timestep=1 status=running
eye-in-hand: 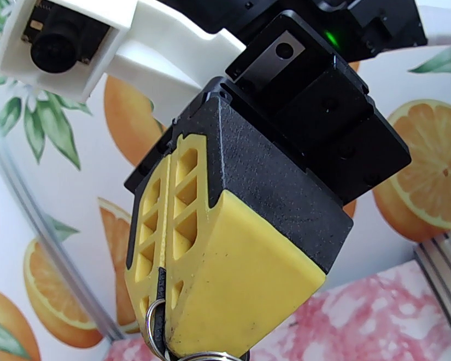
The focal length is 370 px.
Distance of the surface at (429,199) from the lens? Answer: About 0.631 meters
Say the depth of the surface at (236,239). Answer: About 0.080 meters
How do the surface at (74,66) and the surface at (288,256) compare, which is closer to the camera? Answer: The surface at (288,256)
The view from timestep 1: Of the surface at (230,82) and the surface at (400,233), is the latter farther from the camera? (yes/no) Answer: Yes
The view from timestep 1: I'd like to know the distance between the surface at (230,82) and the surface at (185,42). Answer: About 0.027 meters
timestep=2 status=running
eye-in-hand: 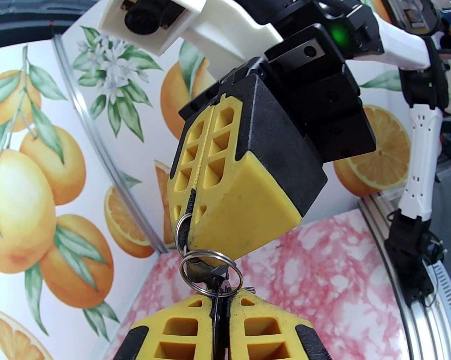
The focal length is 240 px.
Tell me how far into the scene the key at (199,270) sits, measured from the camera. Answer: About 0.083 meters
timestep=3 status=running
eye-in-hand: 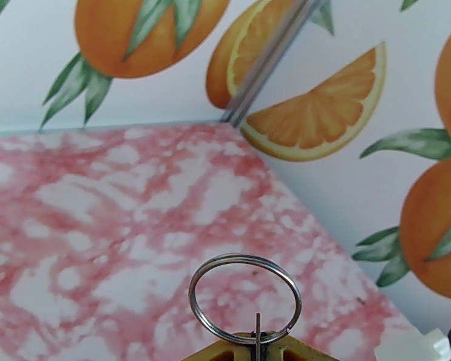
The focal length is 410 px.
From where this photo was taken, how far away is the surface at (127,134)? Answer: About 0.660 meters
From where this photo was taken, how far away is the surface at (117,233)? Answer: About 0.501 meters
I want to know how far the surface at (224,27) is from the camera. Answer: About 0.673 meters
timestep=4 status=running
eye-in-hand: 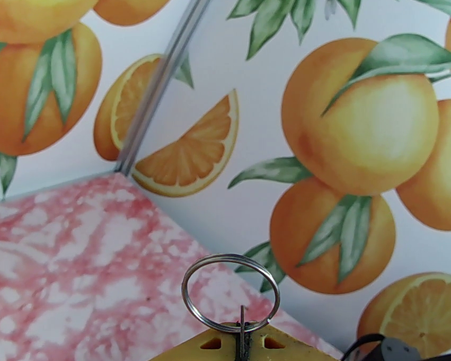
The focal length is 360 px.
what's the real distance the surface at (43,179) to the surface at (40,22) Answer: About 0.348 meters
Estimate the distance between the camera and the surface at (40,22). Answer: About 0.459 meters
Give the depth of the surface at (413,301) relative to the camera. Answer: About 0.648 meters
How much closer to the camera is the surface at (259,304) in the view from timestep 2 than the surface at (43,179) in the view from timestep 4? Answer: 0.615 meters
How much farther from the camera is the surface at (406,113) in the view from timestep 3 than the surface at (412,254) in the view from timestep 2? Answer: 0.352 meters
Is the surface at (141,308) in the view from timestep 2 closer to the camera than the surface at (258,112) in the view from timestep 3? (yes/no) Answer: Yes
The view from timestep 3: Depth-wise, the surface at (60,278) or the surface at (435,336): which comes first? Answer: The surface at (435,336)
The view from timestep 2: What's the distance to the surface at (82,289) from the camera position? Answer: About 0.515 meters
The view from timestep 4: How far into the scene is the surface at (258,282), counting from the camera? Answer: About 0.807 meters
